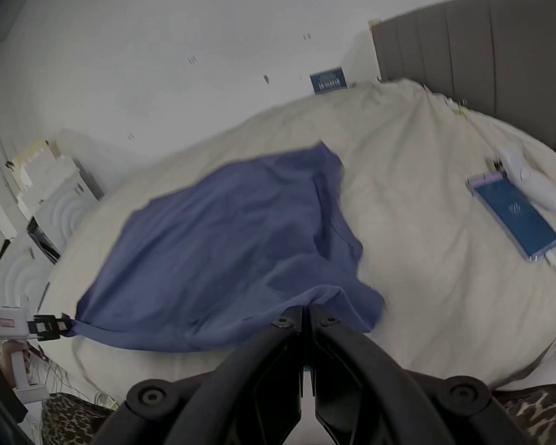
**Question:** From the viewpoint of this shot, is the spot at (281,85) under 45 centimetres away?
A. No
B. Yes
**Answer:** A. No

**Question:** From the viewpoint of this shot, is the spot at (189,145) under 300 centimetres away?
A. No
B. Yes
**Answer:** B. Yes

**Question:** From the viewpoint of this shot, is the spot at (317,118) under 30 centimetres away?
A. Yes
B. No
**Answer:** B. No

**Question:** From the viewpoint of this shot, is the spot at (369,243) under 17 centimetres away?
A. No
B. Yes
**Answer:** A. No

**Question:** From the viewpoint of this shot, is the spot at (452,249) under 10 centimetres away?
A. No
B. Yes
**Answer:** A. No

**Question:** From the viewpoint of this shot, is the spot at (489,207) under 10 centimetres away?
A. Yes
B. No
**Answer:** B. No

